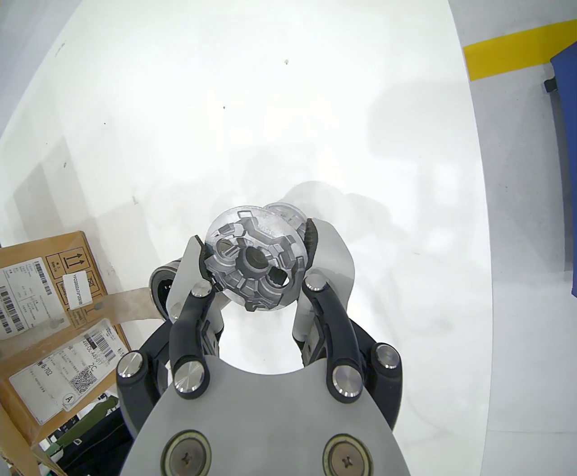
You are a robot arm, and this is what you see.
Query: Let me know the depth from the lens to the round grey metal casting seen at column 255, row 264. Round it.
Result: 11 centimeters or so.
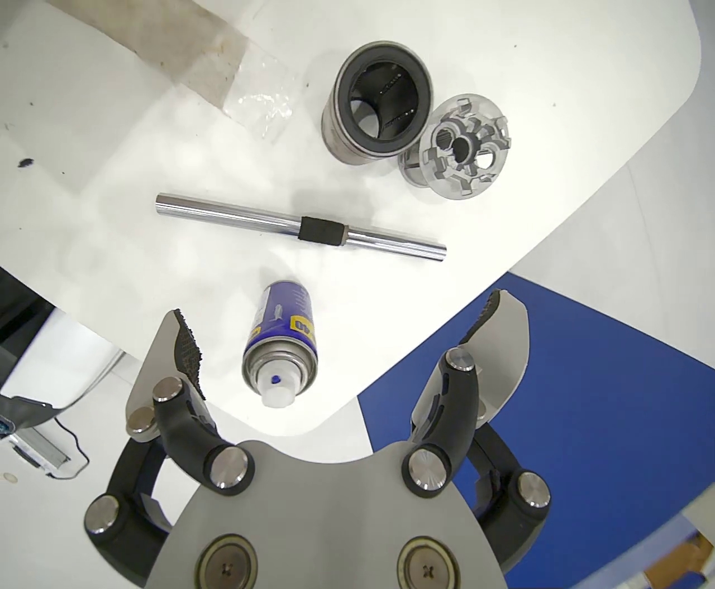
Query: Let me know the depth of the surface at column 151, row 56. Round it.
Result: 16 centimeters or so.
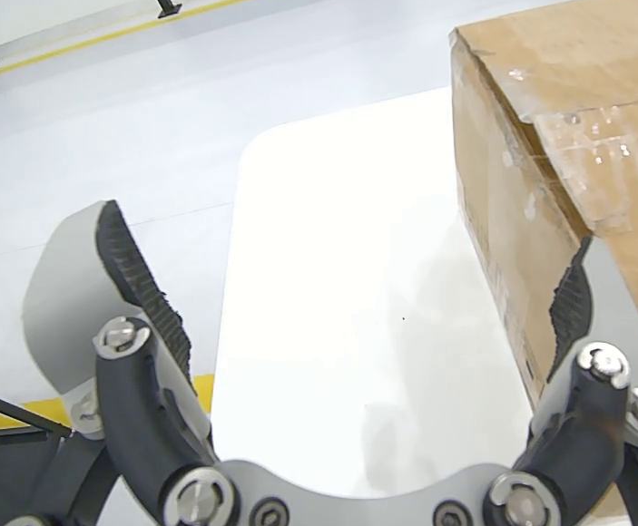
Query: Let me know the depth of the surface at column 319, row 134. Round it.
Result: 47 centimeters or so.
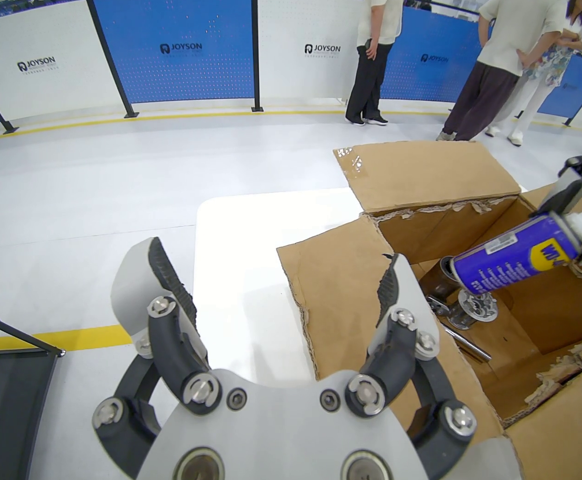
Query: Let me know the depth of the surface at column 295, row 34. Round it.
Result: 227 centimeters or so.
